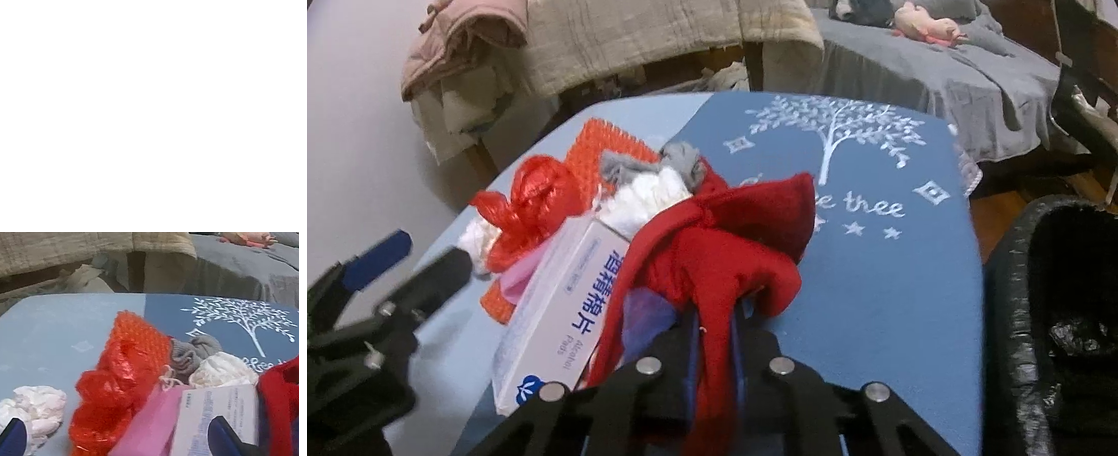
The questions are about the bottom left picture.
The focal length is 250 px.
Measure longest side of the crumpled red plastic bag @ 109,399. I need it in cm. About 9.1 cm
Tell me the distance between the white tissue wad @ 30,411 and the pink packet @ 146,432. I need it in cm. About 10.6 cm
